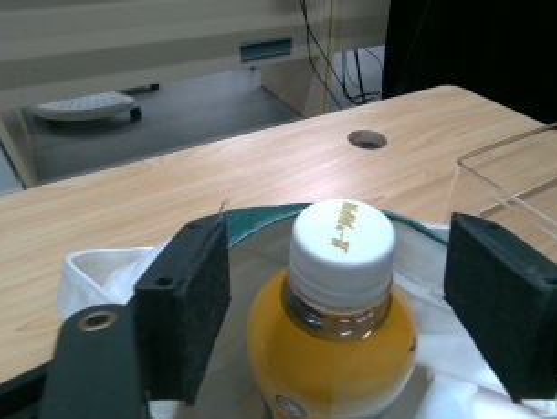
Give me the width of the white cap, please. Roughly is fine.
around 27 millimetres
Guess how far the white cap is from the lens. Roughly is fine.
around 106 millimetres
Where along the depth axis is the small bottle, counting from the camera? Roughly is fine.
around 115 millimetres
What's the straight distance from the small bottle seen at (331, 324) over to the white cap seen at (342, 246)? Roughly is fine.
around 25 millimetres
